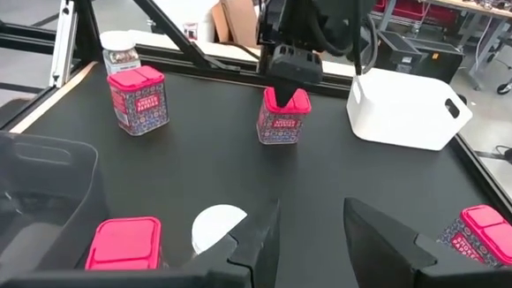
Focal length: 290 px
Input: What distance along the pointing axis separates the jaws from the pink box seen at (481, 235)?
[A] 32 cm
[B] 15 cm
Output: [B] 15 cm
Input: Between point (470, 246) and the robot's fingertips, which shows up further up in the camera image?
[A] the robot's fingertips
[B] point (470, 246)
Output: [A] the robot's fingertips
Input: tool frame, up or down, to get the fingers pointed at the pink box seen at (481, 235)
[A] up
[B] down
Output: [B] down
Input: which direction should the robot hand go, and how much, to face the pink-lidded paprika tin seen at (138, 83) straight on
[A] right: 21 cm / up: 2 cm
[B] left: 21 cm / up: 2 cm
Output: [B] left: 21 cm / up: 2 cm
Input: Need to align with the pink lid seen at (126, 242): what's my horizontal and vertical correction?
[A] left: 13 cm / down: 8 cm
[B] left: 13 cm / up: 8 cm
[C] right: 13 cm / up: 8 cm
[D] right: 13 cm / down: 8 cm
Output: [A] left: 13 cm / down: 8 cm
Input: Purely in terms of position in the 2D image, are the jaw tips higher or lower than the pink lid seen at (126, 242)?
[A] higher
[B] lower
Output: [A] higher
